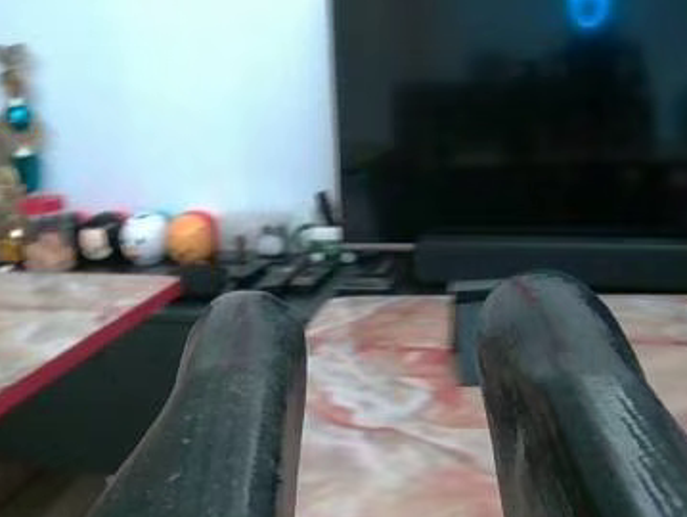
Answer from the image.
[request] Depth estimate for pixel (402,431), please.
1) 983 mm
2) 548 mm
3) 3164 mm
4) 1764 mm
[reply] 2
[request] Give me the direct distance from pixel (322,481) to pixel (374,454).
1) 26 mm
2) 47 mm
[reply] 2
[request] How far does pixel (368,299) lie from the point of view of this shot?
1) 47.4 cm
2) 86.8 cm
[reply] 2
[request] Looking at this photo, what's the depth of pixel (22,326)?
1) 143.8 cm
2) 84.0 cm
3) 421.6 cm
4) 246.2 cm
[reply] 2
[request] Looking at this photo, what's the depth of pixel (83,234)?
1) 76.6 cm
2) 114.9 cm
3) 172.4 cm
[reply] 3
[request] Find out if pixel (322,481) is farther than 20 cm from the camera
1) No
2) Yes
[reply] 2
